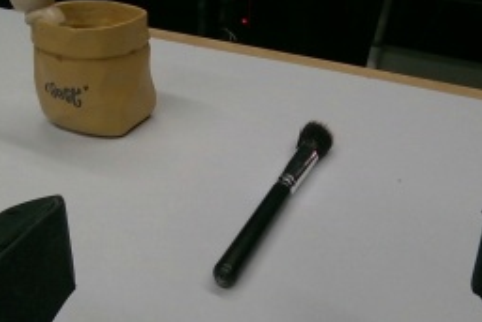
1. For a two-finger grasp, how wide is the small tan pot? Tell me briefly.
0.080 m wide.
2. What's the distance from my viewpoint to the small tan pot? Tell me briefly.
Close to 0.259 m.
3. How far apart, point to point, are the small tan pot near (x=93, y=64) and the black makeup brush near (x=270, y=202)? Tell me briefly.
About 0.144 m apart.
